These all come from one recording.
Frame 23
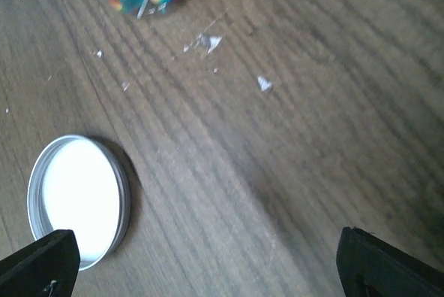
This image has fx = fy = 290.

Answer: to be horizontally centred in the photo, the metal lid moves right.
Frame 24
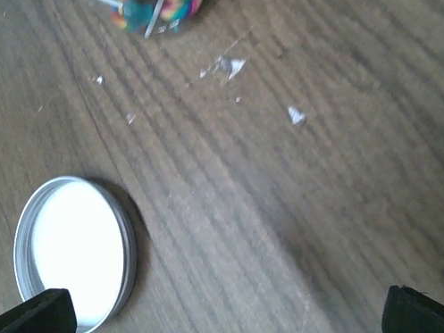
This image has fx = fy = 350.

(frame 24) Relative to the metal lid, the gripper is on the right.
